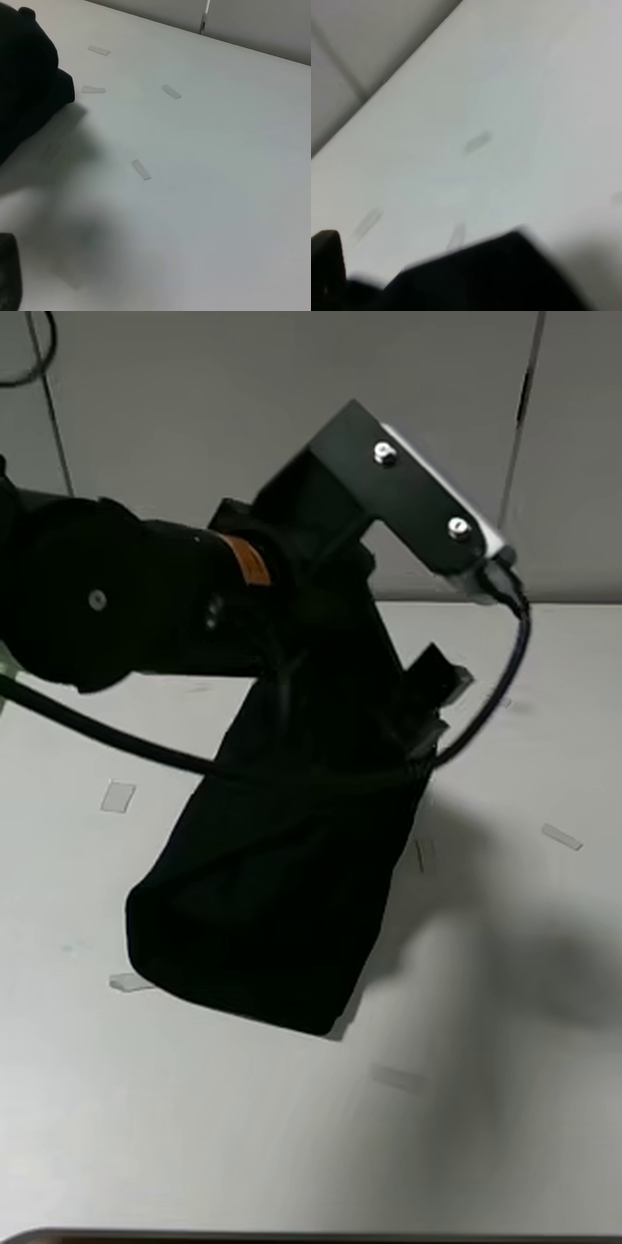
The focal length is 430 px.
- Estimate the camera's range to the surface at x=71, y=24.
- 67.4 cm
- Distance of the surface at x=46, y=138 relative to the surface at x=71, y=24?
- 26.0 cm
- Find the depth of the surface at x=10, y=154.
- 46.0 cm
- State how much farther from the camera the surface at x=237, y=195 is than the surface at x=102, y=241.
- 7.0 cm
